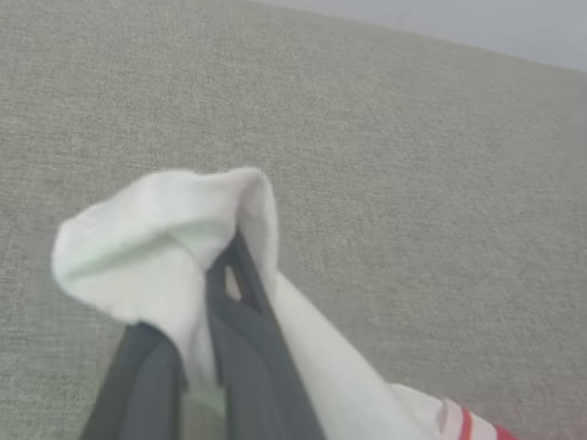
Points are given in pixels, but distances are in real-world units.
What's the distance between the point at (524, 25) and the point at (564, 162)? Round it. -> About 39 centimetres.
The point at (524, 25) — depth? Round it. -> About 64 centimetres.
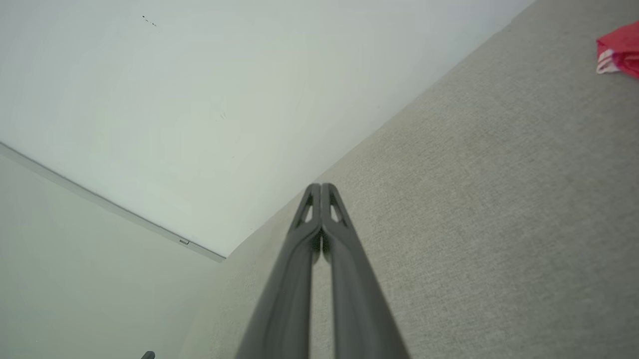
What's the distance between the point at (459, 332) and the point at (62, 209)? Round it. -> About 125 centimetres.
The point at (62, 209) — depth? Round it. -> About 86 centimetres.
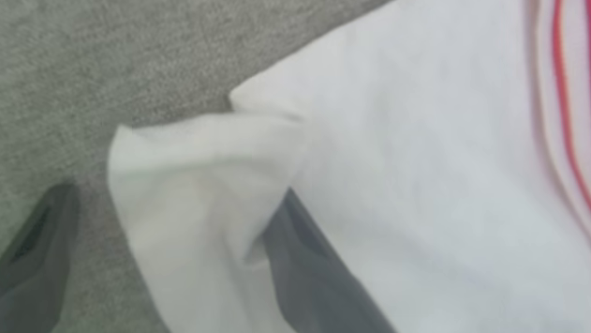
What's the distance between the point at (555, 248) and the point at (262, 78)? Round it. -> About 8 centimetres.
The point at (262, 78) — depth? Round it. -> About 10 centimetres.
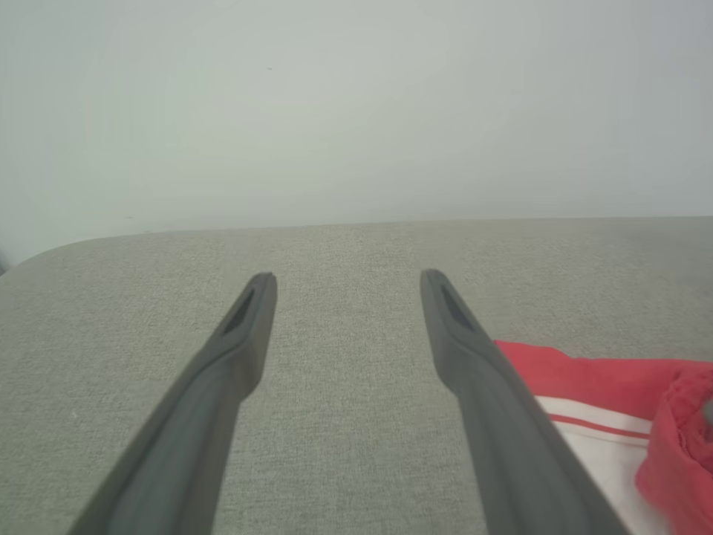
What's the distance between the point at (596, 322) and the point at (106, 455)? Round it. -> About 36 centimetres.
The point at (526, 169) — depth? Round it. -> About 62 centimetres.
